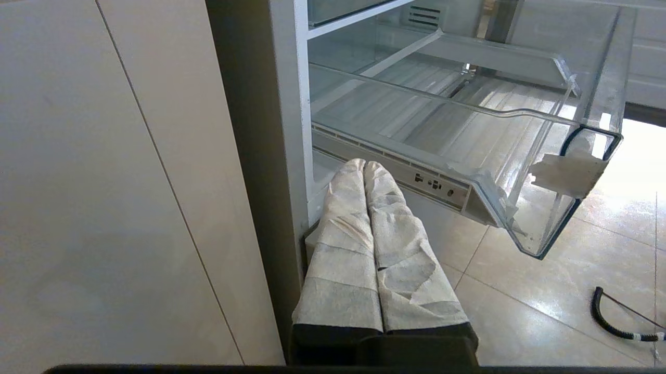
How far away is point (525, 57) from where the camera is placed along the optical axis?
62.1 centimetres

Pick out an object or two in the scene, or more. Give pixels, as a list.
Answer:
- pale cabinet wall [104, 181]

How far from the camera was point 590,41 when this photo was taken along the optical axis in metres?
0.572

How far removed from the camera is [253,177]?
0.402 metres
